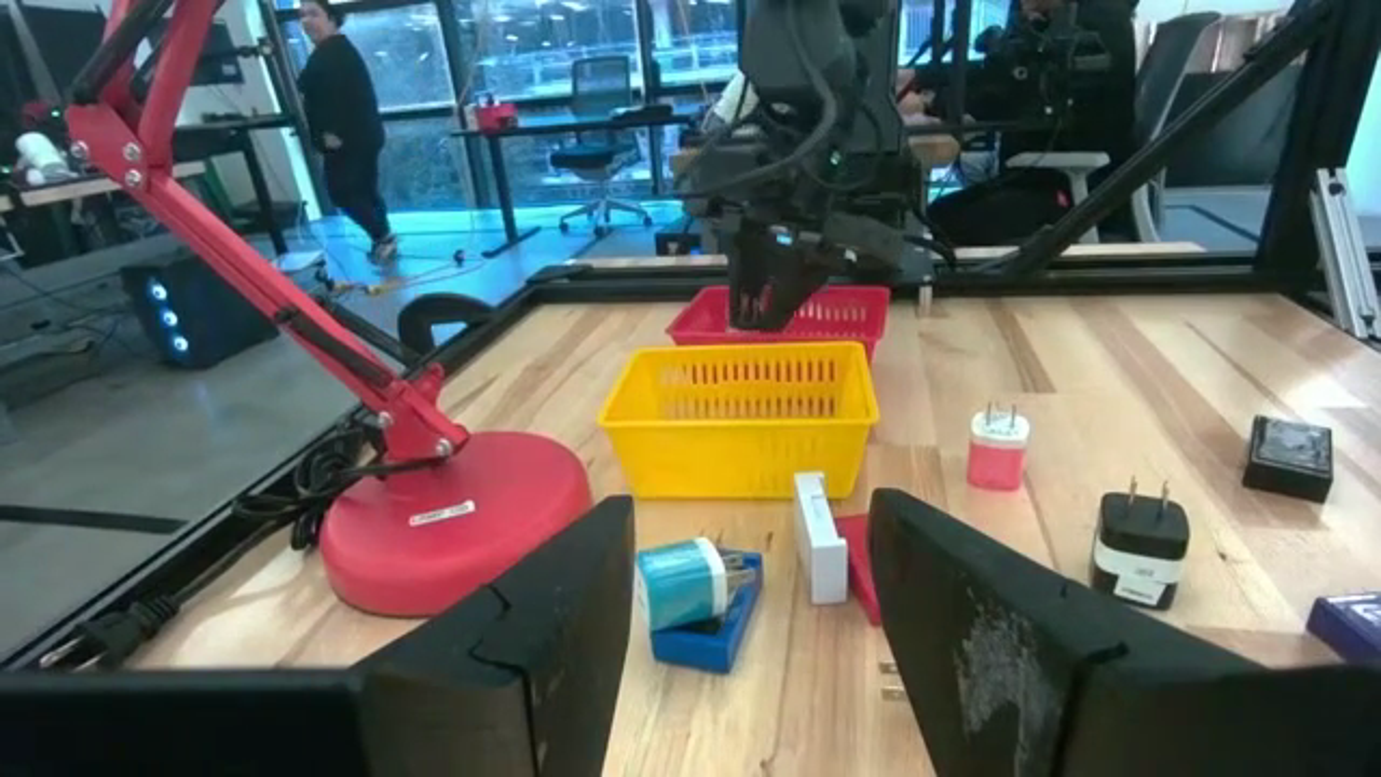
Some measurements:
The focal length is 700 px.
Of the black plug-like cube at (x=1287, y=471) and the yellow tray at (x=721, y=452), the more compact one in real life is the black plug-like cube.
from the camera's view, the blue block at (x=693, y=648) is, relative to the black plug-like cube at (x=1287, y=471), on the left.
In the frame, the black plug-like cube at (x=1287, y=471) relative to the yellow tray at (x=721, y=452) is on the right.
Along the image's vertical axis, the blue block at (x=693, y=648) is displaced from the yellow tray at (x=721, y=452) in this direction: down.
